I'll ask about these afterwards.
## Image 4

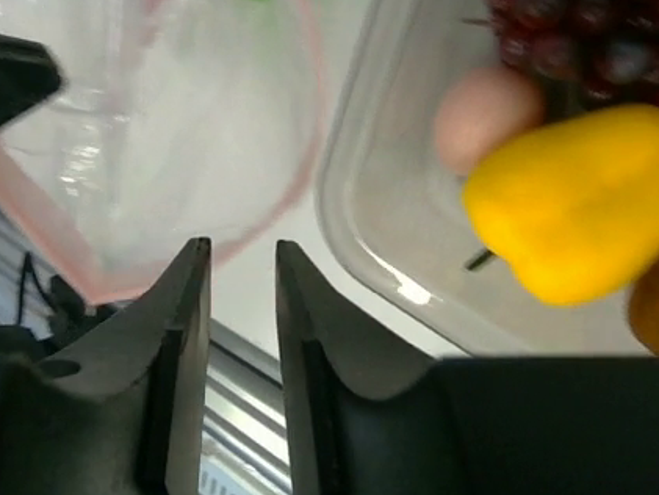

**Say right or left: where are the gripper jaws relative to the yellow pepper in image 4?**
left

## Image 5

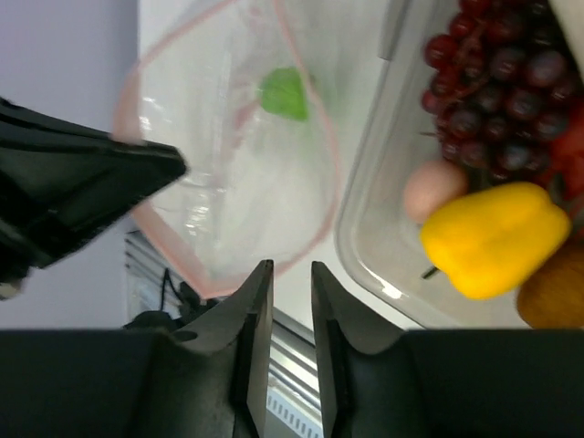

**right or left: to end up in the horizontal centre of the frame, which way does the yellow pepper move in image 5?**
left

